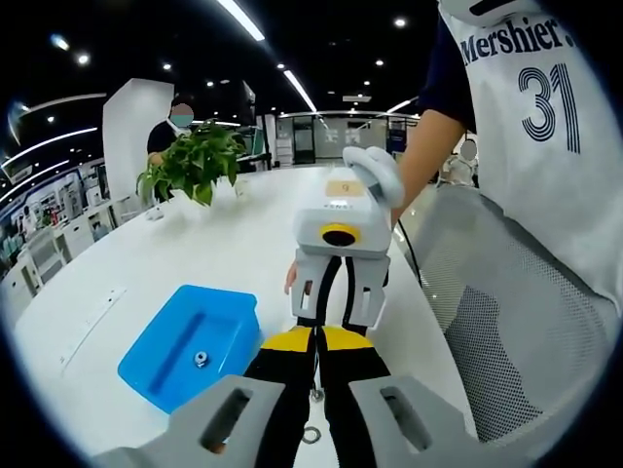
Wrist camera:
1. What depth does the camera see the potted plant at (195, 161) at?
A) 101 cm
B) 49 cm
B)
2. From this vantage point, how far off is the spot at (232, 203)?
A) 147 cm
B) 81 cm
B)
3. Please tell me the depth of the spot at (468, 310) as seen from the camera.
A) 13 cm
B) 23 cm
B)
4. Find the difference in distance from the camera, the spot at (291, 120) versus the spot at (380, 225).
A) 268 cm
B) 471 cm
B)
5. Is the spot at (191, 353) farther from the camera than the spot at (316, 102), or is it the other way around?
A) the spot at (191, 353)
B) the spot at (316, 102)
B)
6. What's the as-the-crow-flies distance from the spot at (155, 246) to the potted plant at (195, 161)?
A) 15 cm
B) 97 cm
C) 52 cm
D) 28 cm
D)
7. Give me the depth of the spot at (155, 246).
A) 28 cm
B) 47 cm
B)
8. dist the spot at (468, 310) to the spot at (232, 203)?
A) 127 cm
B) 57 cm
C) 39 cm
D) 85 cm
D)
